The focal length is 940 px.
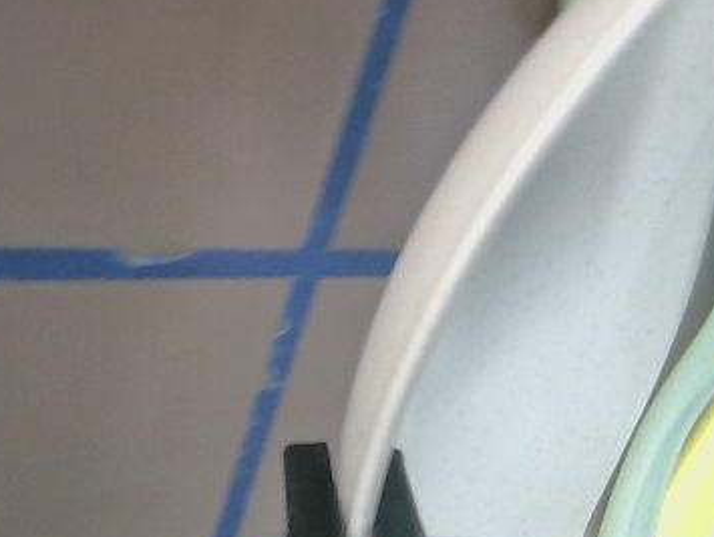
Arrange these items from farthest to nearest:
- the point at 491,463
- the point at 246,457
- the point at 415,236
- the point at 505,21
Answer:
the point at 246,457, the point at 505,21, the point at 491,463, the point at 415,236

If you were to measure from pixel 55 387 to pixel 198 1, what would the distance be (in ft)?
0.38

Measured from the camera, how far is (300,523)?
0.419ft

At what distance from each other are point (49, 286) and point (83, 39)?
69 millimetres

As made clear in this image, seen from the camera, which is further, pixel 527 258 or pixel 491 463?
pixel 491 463

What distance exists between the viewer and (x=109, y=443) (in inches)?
11.31

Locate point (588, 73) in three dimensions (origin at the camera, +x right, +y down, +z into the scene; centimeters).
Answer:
(2.8, -2.3, 11.6)

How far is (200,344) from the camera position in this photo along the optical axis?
0.942 ft

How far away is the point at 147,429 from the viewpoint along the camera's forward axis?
11.51 inches

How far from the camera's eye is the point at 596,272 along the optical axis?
0.595 feet

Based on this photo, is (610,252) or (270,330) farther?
(270,330)

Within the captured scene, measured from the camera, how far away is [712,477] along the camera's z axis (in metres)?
0.23

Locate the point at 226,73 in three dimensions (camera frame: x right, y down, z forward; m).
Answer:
(-0.035, -0.052, 0.248)

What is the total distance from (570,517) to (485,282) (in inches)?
3.28

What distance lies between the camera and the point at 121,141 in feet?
0.79

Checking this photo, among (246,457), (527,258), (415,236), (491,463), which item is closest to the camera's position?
(415,236)

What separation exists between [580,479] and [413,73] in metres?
0.13

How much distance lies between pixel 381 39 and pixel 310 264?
7.2 centimetres

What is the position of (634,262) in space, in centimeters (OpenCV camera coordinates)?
(5.3, -0.1, 18.6)

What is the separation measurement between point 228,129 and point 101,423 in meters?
0.10

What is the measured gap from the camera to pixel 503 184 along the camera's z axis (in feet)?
0.39

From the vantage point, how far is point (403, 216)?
0.30 meters

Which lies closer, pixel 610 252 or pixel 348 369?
pixel 610 252
